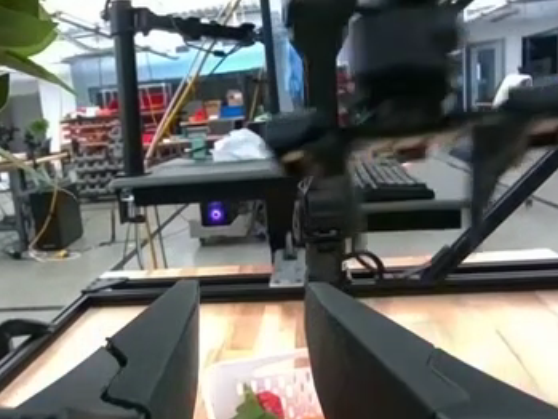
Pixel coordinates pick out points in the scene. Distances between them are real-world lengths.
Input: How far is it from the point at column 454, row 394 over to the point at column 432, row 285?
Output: ~697 millimeters
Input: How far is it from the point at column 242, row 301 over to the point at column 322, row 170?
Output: ~402 millimeters
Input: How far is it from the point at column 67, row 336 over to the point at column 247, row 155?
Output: ~625 millimeters
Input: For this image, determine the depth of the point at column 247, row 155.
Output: ~1169 millimeters
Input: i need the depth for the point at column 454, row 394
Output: ~64 millimeters
